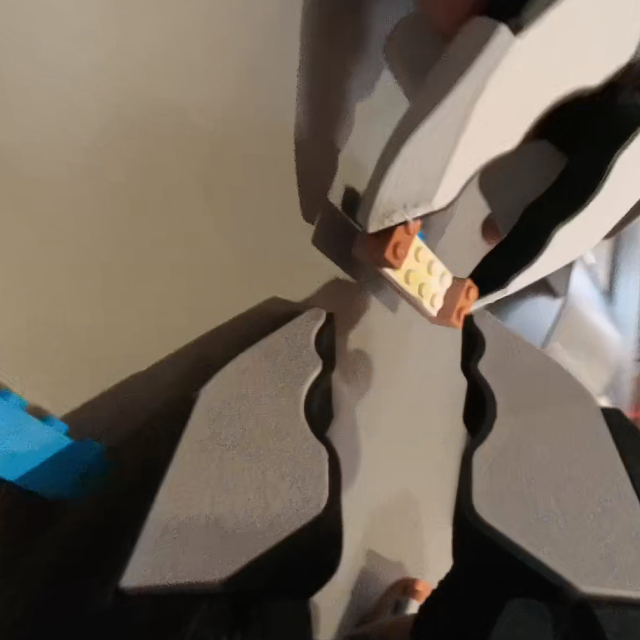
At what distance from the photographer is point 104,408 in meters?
0.11

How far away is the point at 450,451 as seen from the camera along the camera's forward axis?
211 mm

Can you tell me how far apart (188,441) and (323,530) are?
0.098 ft

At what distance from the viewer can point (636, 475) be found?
71 mm

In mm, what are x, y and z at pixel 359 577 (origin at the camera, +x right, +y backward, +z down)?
(15, -163, 89)

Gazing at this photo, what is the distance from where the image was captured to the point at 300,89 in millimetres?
148

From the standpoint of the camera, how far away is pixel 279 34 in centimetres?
14.2

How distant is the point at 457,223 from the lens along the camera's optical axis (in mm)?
218

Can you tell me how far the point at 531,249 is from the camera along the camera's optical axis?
0.498ft

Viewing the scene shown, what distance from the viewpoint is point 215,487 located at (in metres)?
0.08

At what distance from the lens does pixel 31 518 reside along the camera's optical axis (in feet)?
0.32

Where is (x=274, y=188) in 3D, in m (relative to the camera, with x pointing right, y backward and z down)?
(-0.011, -0.140, -0.036)

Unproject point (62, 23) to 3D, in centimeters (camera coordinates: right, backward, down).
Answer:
(-4.6, -10.4, -5.5)
